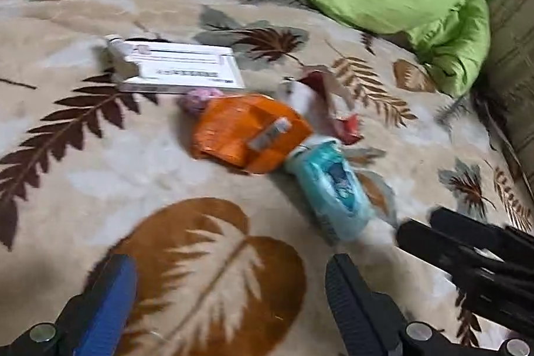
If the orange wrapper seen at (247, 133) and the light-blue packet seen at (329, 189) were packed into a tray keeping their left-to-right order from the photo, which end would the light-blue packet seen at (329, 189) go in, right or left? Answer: Right.
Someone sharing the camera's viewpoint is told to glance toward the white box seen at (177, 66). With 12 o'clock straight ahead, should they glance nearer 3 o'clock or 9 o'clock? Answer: 9 o'clock.
